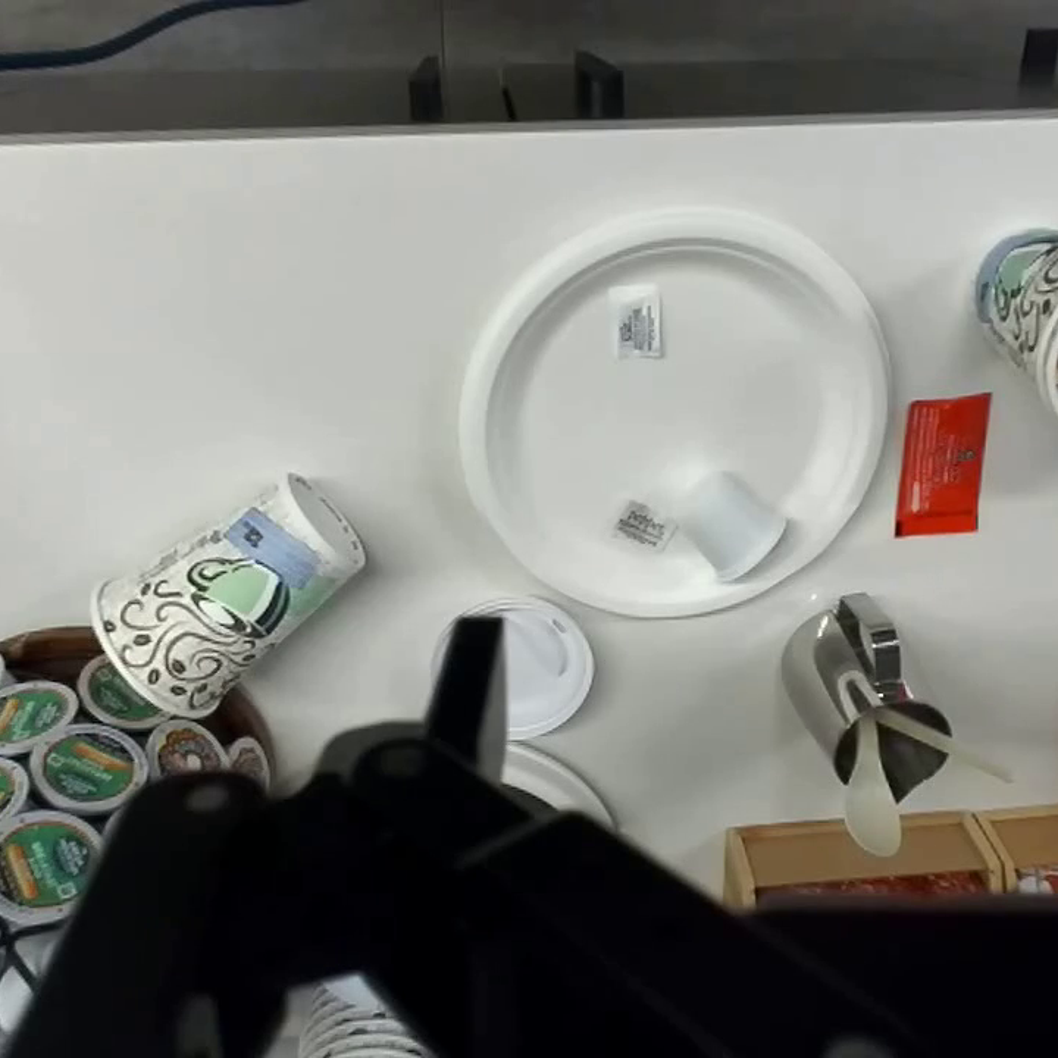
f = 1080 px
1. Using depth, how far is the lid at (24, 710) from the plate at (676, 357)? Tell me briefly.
Approximately 368 millimetres.
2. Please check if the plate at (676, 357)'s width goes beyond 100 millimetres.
yes
